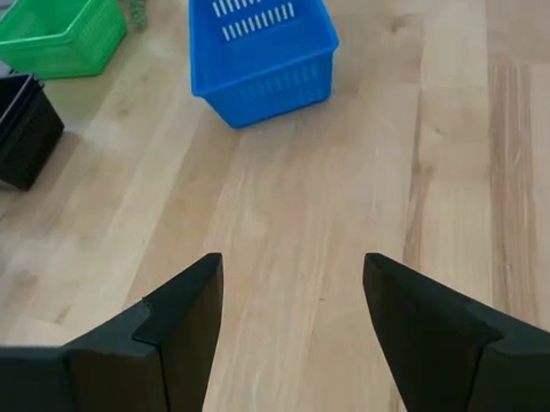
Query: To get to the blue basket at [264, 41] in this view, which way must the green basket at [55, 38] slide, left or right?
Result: Right
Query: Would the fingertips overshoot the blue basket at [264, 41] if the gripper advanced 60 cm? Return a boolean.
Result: True
